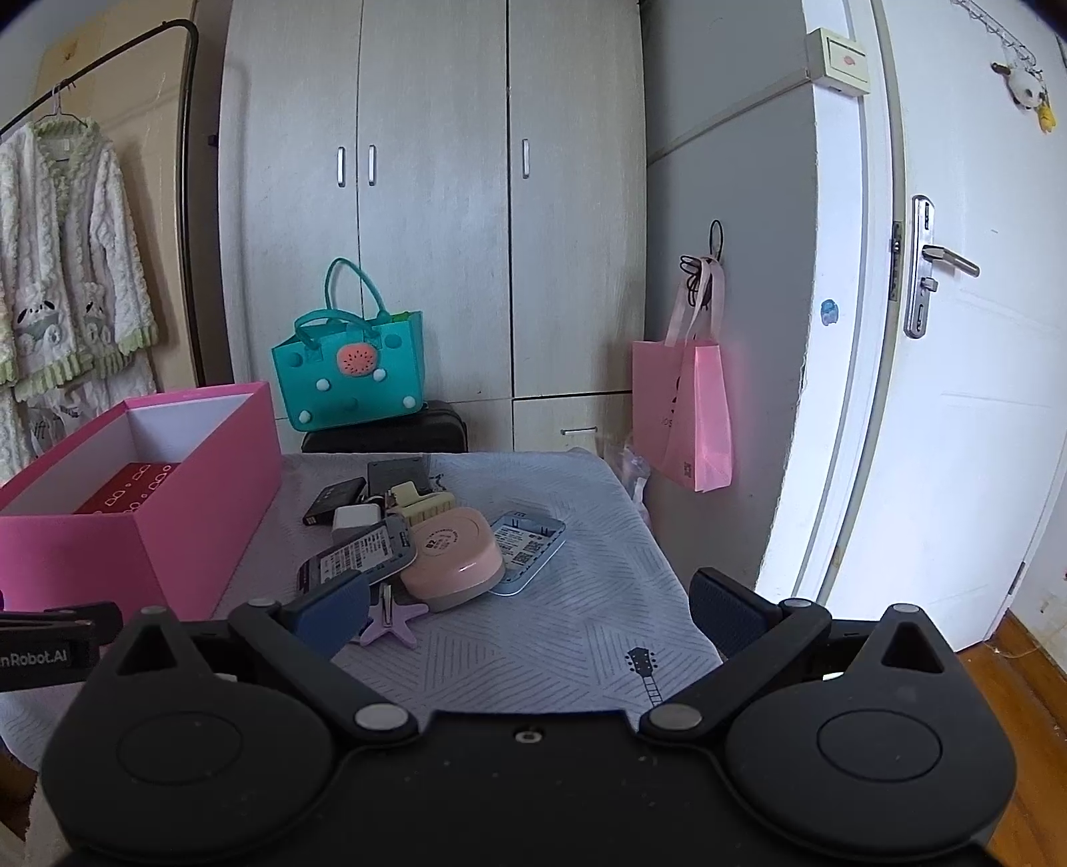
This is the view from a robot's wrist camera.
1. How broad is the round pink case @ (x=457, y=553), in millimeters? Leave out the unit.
71
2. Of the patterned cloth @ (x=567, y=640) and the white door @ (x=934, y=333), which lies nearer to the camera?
patterned cloth
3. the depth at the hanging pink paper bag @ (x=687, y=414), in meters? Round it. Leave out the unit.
0.89
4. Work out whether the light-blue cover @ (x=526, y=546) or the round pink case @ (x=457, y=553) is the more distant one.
light-blue cover
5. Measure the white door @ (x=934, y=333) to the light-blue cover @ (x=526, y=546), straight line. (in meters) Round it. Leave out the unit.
0.80
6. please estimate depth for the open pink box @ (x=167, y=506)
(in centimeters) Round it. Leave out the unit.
25
